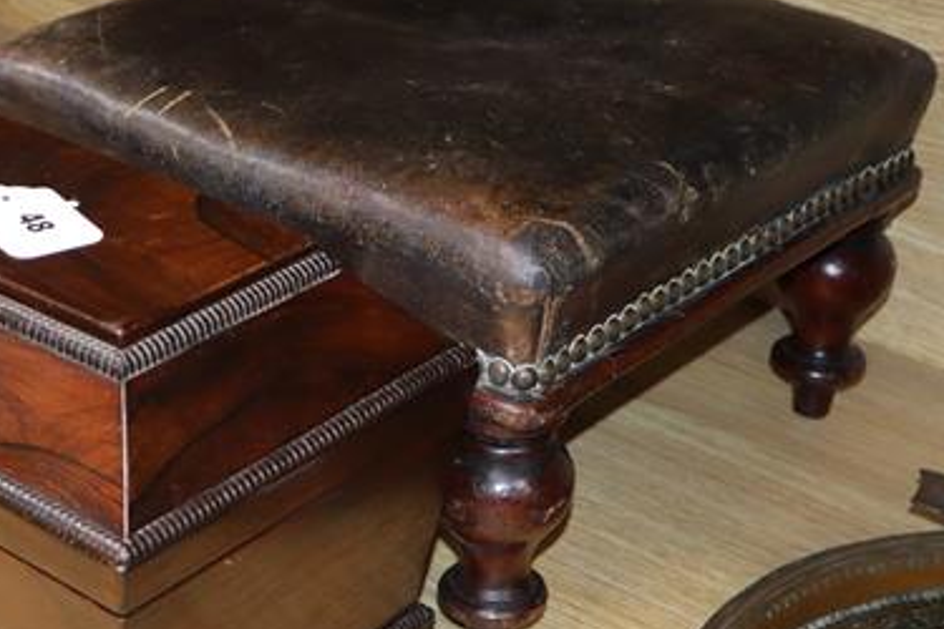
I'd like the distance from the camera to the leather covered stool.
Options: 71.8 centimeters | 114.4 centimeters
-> 114.4 centimeters
